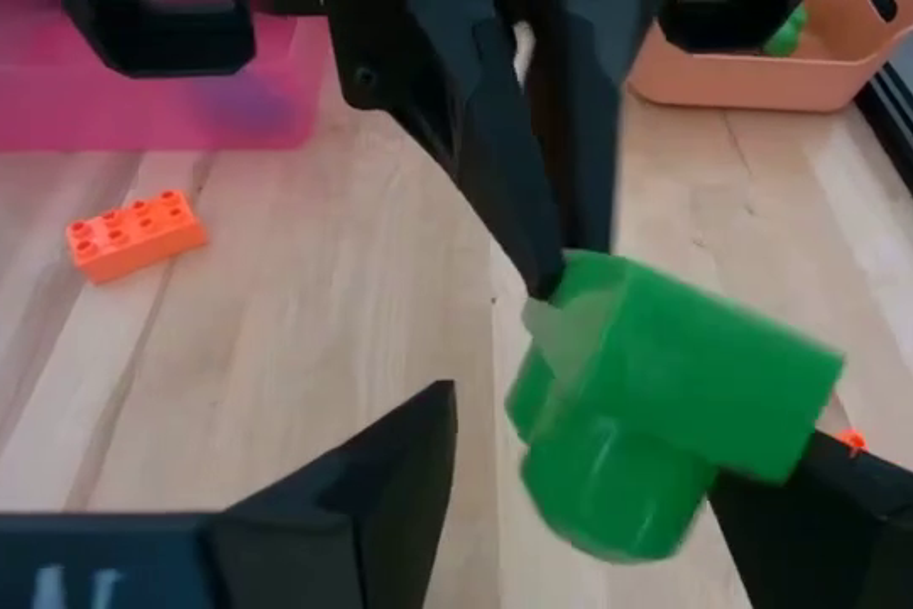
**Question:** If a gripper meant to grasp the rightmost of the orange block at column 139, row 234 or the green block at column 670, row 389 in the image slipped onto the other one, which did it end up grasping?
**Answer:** The orange block

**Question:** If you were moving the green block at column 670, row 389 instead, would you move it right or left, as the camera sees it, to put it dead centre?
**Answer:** Left

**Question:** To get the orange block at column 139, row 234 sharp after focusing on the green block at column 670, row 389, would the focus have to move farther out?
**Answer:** Yes

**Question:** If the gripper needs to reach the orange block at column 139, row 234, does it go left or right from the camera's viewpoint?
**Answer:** Left

